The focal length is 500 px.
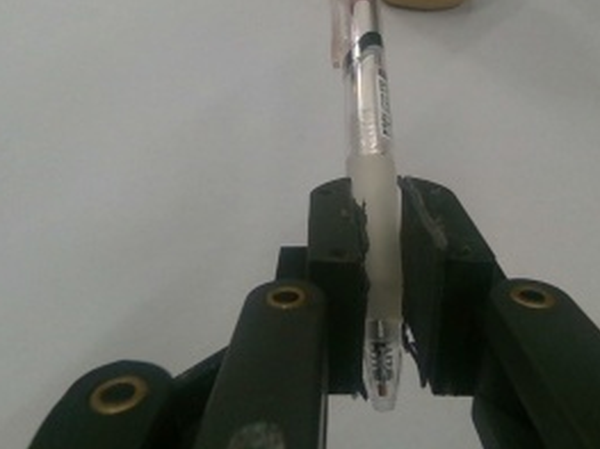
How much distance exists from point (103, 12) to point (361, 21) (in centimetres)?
22.0

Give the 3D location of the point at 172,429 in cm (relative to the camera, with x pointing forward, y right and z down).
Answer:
(6.3, -1.6, 2.6)

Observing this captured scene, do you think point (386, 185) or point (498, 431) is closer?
point (498, 431)

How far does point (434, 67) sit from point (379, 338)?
0.218 metres

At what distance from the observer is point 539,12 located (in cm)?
30.5

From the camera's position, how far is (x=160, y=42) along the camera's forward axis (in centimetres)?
28.0

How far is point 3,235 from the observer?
0.669 ft

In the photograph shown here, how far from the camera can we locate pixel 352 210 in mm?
96

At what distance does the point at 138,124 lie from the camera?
0.242 metres

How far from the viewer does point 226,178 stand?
0.221 m

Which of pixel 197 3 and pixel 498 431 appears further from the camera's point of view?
pixel 197 3

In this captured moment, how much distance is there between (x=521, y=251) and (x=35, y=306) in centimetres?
18.8

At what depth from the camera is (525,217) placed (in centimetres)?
20.8

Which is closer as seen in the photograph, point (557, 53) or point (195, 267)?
point (195, 267)

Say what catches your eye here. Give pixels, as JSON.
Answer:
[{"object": "clear pen", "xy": [368, 112]}]

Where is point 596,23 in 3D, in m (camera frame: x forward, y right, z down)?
(0.298, 0.187, -0.127)

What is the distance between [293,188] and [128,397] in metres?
0.162

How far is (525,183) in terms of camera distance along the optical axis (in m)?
0.220
